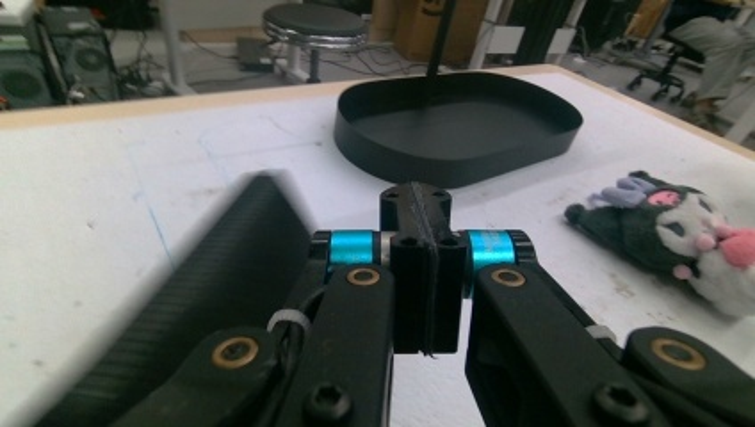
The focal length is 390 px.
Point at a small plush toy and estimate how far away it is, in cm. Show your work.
Location: (650, 217)
Opposite edges: (655, 270), (699, 192)
Size in the image = √((699 - 655)² + (270 - 192)²) = 90 px
Real size ≈ 6.1 cm
Distance from the camera = focal length · real size / size in the image = 390 · 6.1 / 90 = 26.4 cm
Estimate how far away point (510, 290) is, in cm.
7.2
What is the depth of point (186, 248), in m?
0.230
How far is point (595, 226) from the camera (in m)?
0.293
